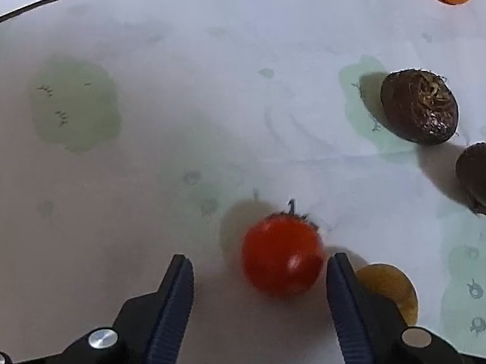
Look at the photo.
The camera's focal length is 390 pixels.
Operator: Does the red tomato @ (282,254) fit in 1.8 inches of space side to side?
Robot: Yes
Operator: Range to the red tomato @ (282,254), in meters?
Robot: 0.115 meters
